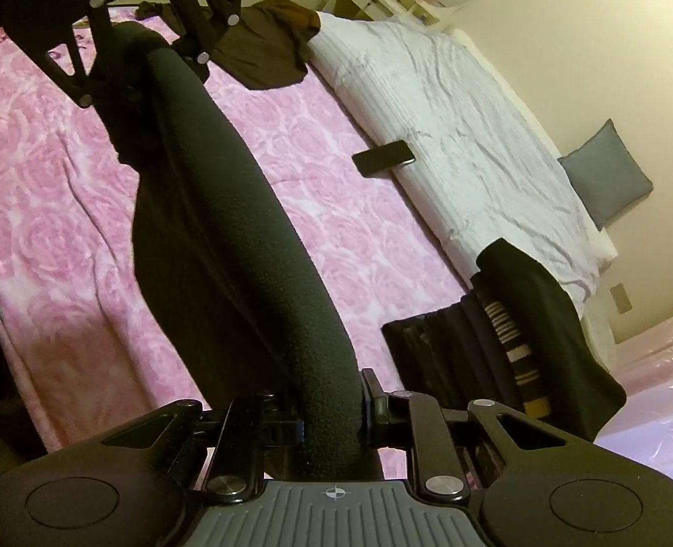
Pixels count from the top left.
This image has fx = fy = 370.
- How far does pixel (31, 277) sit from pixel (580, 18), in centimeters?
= 253.1
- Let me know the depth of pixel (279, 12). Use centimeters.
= 106.9
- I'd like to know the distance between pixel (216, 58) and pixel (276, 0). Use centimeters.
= 54.6
